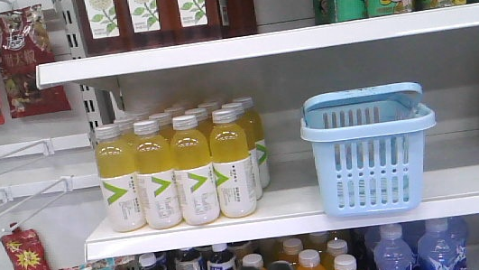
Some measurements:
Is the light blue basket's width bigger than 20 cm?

Nope

